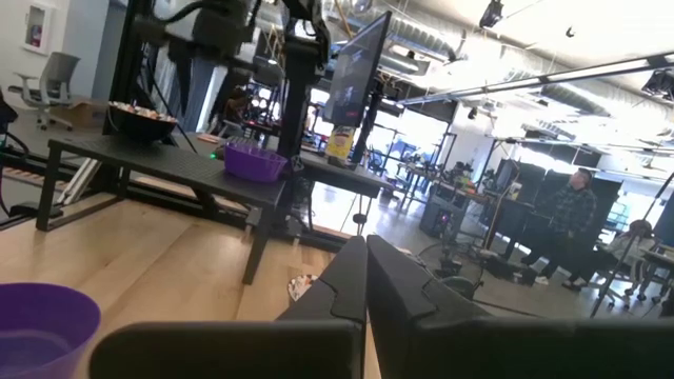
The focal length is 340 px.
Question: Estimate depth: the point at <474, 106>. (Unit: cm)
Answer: 452.8 centimeters

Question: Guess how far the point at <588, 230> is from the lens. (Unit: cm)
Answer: 369.4 centimeters

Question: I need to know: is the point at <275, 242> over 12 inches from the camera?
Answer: Yep

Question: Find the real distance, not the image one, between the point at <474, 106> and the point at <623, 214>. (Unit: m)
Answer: 2.055 meters

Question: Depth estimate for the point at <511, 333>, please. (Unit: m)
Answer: 0.036 meters

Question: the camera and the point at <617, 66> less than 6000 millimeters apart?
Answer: Yep

